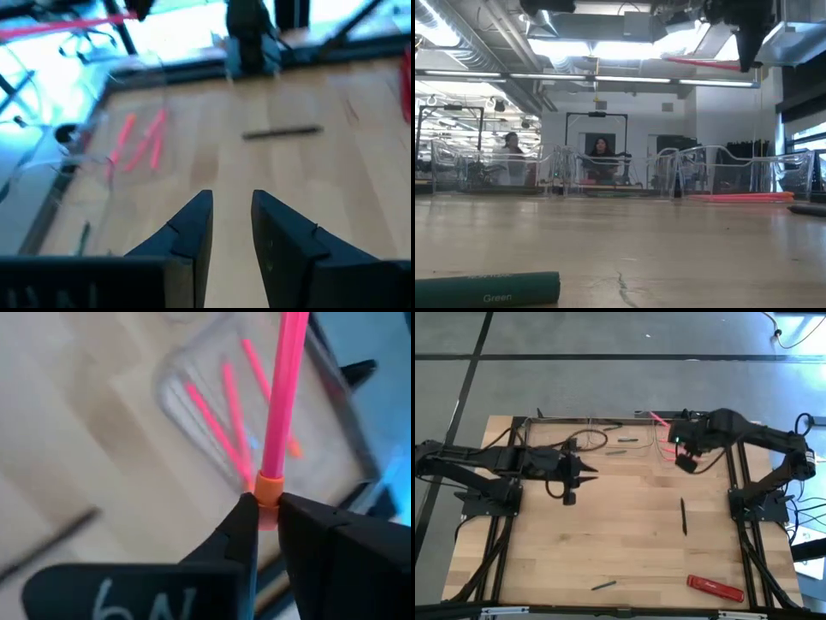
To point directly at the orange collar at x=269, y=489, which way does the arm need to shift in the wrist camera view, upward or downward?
Up.

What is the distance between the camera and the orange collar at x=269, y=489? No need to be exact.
4 in.

